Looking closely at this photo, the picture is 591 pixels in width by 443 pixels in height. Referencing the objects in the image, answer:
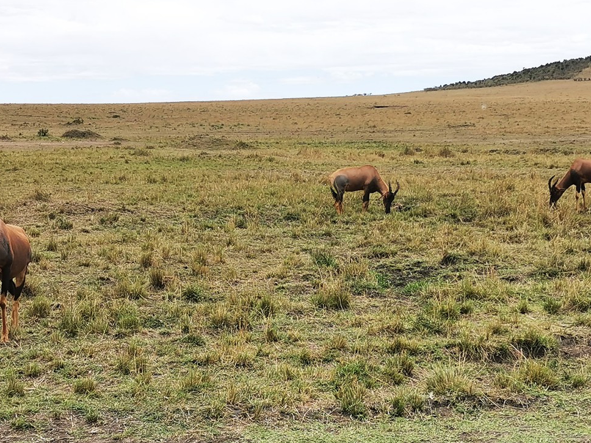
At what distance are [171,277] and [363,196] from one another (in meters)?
9.70

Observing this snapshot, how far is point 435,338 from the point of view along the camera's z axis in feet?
32.5

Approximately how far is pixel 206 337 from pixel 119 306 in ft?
5.78

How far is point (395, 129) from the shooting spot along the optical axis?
6235cm

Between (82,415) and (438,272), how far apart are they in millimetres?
7231

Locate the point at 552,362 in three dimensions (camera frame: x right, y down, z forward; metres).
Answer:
(2.79, 1.53, 9.05)

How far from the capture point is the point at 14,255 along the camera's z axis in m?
10.8

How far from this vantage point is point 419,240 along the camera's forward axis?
52.2 ft

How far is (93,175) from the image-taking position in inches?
1100

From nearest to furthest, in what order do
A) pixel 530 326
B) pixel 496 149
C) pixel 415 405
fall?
1. pixel 415 405
2. pixel 530 326
3. pixel 496 149

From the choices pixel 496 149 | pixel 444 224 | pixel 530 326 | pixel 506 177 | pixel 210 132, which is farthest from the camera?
pixel 210 132

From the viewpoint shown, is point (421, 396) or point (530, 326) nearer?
point (421, 396)

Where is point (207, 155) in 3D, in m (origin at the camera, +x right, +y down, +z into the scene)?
(-3.73, -2.82, 36.14)

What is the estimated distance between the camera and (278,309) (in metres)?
11.5

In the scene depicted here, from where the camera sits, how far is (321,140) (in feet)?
163

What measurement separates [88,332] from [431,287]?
498 cm

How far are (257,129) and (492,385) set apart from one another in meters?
59.7

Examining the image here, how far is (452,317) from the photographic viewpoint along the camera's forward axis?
10.8m

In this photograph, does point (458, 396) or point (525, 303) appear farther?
point (525, 303)

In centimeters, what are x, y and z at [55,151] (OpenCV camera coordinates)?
(-1097, -325, 3896)

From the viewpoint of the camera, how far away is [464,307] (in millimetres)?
11202

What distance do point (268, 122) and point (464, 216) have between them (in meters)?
60.0

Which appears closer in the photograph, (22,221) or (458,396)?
(458,396)
